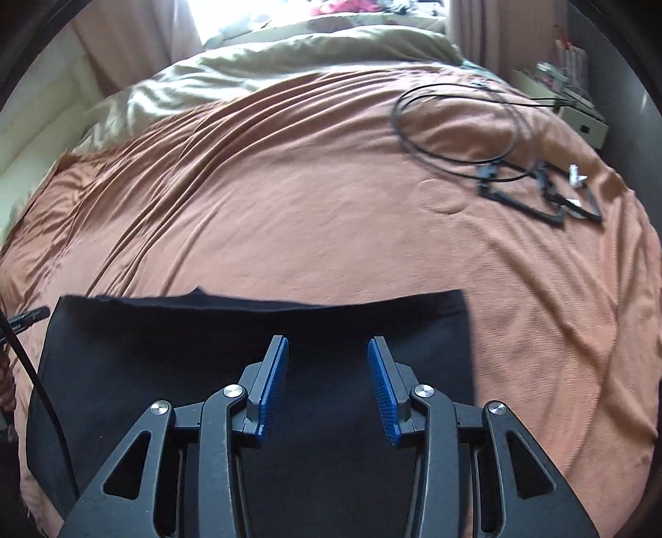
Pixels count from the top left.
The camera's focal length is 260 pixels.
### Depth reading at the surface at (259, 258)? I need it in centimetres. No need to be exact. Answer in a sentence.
That's 25 cm.

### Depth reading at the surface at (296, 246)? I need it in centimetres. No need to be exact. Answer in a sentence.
That's 25 cm.

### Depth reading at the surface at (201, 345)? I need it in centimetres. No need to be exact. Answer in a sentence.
That's 19 cm.

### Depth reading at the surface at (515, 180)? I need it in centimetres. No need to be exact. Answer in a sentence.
That's 24 cm.

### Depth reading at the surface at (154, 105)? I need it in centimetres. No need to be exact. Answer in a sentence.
That's 51 cm.

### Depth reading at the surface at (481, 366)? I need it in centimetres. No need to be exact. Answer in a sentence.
That's 16 cm.

